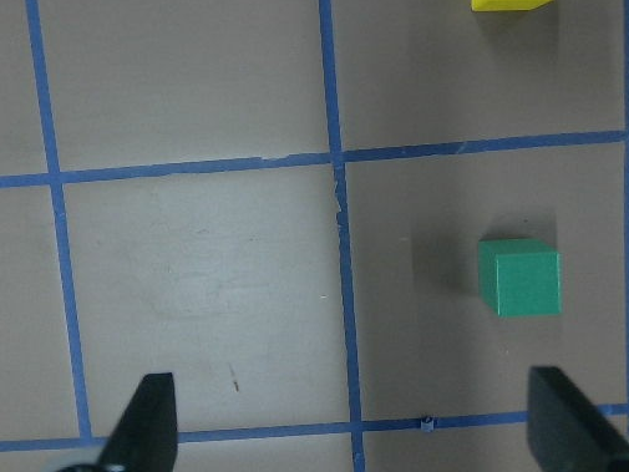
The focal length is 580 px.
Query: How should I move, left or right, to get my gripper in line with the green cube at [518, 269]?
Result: right
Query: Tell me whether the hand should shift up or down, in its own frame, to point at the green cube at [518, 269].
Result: down
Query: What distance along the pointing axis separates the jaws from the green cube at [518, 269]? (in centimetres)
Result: approximately 28.0 cm
